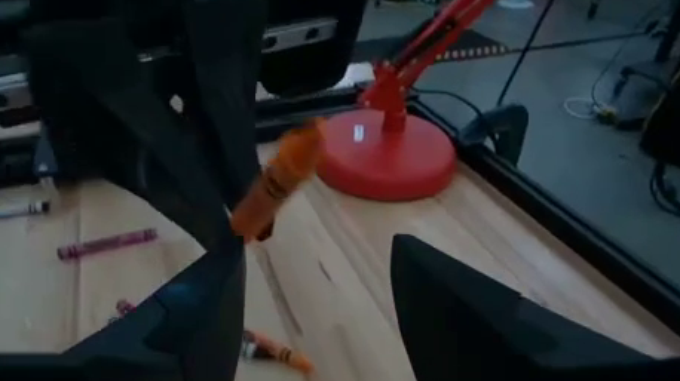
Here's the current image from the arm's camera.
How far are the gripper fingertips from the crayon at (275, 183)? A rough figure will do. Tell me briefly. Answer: The separation between the fingertips and the crayon at (275, 183) measures 0.02 m.
